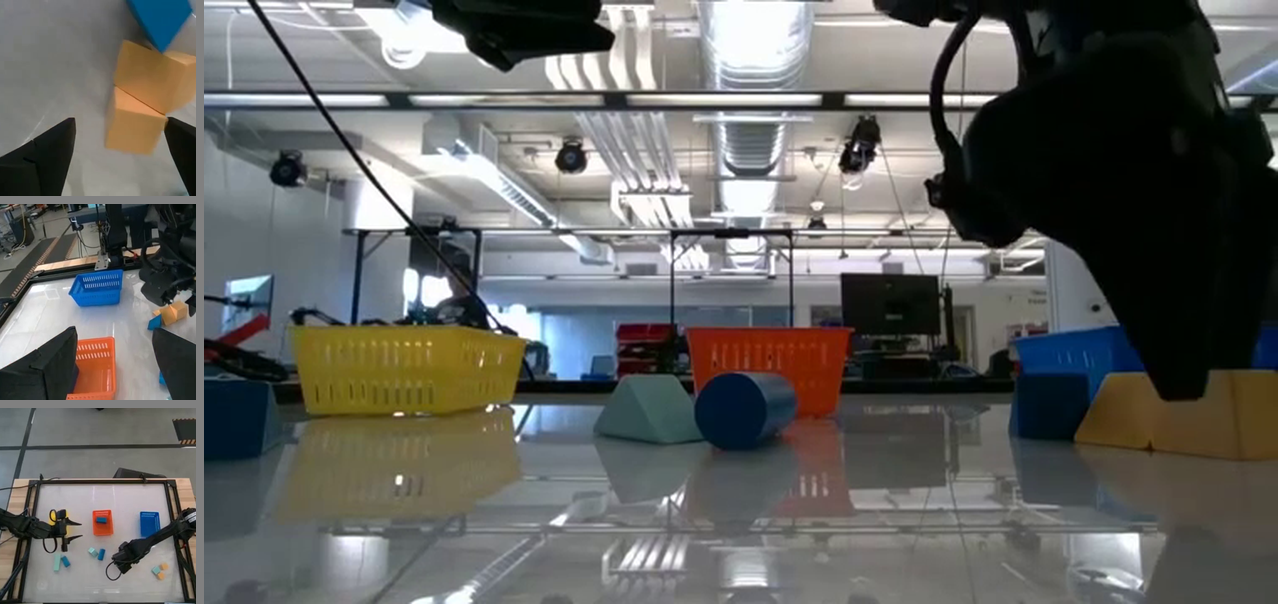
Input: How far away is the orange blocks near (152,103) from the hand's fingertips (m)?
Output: 0.022 m
